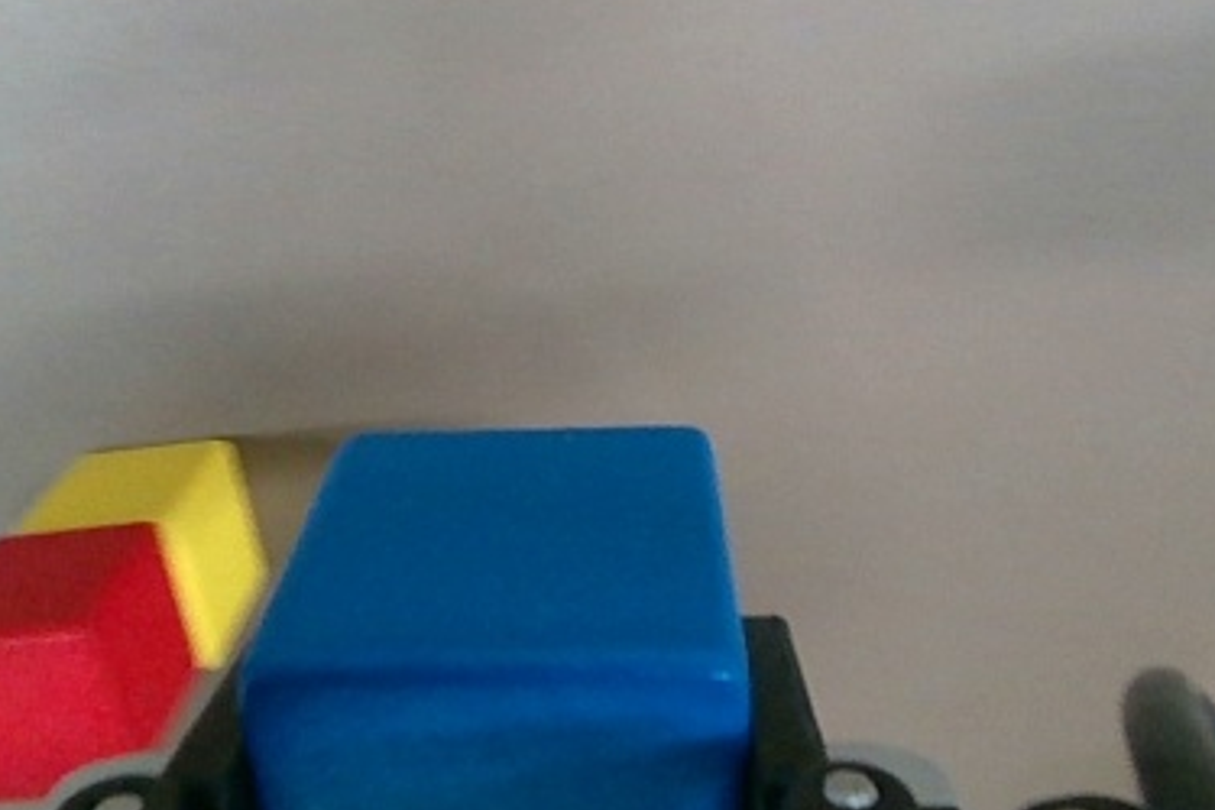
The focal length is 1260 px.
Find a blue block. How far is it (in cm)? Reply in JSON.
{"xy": [497, 698], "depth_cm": 11.8}
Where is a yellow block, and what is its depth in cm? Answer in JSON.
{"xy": [186, 487], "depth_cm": 36.1}
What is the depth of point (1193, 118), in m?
0.34
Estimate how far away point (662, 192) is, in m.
0.35
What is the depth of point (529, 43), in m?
0.34
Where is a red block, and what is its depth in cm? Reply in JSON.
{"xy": [50, 669], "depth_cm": 29.5}
